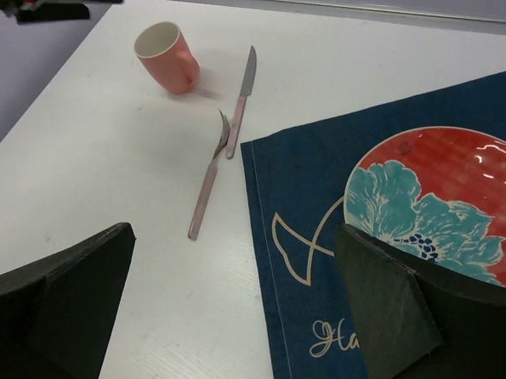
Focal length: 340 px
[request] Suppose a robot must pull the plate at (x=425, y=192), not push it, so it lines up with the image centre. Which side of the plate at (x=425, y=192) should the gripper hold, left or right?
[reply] left
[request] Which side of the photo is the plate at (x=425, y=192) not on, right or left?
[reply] left
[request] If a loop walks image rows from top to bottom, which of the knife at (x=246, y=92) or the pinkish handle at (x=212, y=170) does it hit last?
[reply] the pinkish handle
